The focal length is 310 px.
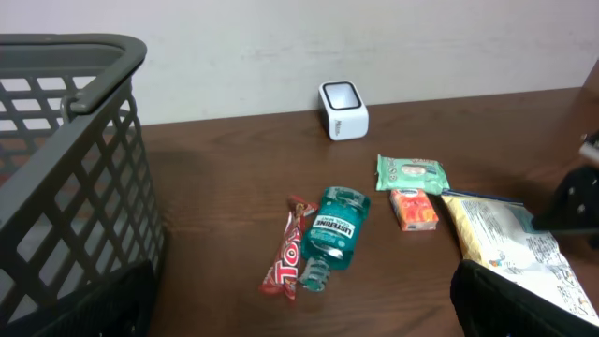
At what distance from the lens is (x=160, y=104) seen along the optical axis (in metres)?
0.680

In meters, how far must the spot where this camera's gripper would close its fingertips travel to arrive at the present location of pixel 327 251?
0.314

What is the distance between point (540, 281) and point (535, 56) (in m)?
0.708

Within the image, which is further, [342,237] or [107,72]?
[342,237]

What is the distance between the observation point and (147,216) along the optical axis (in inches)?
13.37

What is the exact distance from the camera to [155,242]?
373 millimetres

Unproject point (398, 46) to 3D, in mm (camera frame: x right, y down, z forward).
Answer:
(227, -289, 712)

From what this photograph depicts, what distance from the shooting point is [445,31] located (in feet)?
2.337

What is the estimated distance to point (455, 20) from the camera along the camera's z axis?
702 mm

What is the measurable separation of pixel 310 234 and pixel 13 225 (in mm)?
317

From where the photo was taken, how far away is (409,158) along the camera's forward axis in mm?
611

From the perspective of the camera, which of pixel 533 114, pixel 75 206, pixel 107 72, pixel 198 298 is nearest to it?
pixel 75 206

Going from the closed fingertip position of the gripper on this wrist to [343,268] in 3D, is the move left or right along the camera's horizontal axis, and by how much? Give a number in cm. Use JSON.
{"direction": "right", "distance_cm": 5.6}

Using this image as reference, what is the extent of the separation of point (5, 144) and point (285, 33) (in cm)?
50.2

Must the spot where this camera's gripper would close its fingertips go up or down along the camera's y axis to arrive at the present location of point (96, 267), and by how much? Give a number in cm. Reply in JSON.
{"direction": "down", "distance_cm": 3.9}

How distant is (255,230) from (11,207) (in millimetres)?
340

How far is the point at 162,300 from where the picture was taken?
0.378 m

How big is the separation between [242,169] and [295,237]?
0.674ft

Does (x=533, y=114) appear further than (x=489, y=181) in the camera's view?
Yes

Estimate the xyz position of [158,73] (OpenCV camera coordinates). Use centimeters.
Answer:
(-30.4, -20.3, 64.2)

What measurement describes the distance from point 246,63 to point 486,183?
540 millimetres

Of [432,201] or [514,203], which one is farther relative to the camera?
[432,201]

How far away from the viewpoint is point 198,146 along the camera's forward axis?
0.634m

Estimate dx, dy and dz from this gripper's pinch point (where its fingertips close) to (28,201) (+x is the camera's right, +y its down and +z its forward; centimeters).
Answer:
(-13.3, -1.8, 5.2)

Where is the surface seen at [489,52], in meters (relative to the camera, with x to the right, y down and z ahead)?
(0.481, -0.297, 0.770)

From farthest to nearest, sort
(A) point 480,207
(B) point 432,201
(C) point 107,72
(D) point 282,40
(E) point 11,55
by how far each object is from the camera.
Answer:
1. (D) point 282,40
2. (B) point 432,201
3. (A) point 480,207
4. (E) point 11,55
5. (C) point 107,72

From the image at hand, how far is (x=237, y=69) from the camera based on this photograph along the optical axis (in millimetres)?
670
